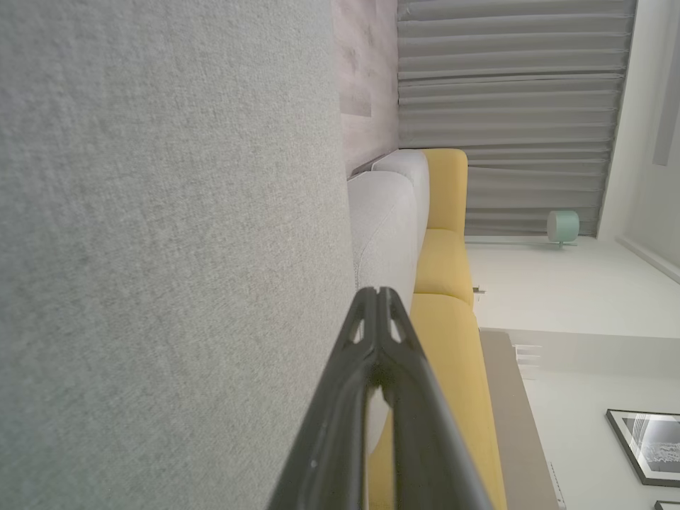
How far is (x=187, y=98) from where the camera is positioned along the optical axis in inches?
6.07

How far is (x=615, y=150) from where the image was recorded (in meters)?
2.919

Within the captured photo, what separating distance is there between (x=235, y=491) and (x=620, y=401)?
86.37 inches

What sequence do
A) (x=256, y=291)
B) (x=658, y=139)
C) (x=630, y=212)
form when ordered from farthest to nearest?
1. (x=630, y=212)
2. (x=658, y=139)
3. (x=256, y=291)

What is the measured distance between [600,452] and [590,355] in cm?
59.4

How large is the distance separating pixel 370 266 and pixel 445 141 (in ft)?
10.032

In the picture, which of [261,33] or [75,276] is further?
[261,33]

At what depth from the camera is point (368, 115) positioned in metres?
2.137

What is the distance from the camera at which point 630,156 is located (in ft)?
9.497

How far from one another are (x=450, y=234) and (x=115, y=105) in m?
2.711

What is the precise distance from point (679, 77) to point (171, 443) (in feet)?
12.873

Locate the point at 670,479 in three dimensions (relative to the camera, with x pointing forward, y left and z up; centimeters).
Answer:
(118.7, -134.0, -91.8)

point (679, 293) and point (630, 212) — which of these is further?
point (630, 212)

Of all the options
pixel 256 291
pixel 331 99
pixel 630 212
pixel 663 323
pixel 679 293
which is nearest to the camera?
pixel 256 291

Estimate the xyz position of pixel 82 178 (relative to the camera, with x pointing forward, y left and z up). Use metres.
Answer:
(0.115, 0.080, 0.024)

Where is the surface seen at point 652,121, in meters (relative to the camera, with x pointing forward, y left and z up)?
(2.761, -2.737, 1.188)

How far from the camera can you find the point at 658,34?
2557 millimetres

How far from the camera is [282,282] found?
232mm

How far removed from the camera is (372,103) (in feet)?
7.370

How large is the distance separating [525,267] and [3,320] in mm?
3095

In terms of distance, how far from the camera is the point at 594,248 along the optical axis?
3017 mm

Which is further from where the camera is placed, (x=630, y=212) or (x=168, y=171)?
(x=630, y=212)

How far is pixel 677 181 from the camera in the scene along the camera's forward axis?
244.8cm
